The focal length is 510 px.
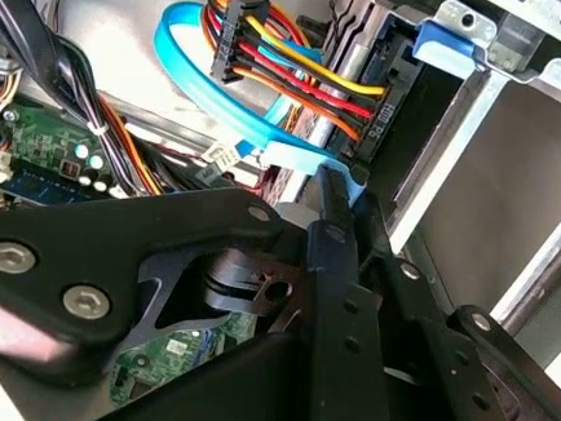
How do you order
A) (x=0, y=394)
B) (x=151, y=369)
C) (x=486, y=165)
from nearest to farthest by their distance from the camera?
(x=0, y=394)
(x=486, y=165)
(x=151, y=369)

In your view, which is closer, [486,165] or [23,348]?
[23,348]

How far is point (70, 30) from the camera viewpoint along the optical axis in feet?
0.97

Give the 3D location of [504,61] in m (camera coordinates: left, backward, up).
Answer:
(-0.064, -0.145, 0.043)

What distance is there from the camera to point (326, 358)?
0.252 feet

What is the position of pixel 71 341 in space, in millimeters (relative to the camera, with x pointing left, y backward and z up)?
(27, -66, -17)

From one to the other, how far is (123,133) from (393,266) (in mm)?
169

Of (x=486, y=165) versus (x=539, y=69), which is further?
(x=486, y=165)

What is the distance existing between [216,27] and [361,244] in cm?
8.0

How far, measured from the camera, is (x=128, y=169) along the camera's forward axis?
260 millimetres

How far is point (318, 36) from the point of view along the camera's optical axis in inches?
10.27

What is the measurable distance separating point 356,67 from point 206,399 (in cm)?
11.4

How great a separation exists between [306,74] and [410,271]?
6.5 centimetres

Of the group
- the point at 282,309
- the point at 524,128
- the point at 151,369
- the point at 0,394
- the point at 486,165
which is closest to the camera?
the point at 0,394

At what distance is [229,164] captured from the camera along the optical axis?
26.7 centimetres

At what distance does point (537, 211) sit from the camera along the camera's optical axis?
0.20m

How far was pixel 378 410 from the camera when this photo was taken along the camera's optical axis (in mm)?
71

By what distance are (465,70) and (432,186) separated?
3.9cm

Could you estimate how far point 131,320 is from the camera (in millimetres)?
73

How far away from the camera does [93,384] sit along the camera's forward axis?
72mm

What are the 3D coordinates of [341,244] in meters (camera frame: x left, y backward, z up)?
(-0.015, -0.120, -0.008)

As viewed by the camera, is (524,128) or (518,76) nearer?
(518,76)

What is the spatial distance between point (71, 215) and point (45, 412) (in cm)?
3.3
